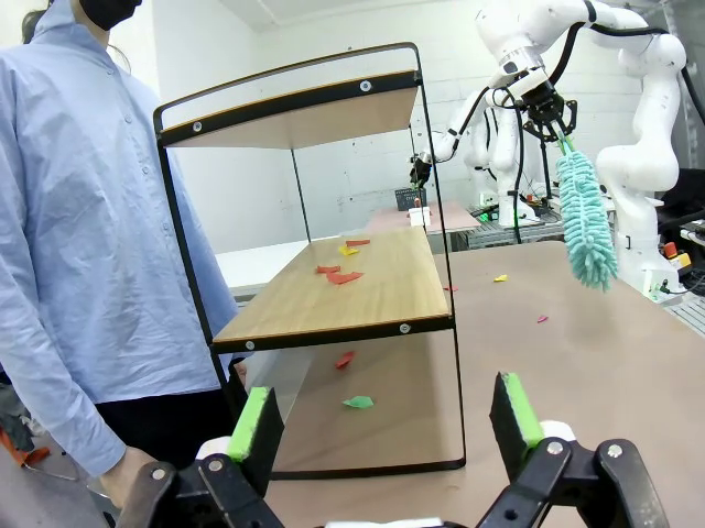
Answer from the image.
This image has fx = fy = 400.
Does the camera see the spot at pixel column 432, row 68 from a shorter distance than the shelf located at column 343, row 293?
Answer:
no
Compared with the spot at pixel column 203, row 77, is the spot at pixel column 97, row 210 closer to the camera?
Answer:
yes
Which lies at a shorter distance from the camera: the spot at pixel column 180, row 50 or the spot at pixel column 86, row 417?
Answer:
Going with the spot at pixel column 86, row 417.
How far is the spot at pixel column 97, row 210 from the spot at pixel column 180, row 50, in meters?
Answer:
Somewhere around 2.14 m.
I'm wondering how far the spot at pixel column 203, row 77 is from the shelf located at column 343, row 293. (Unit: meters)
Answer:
The distance is about 2.46 m.
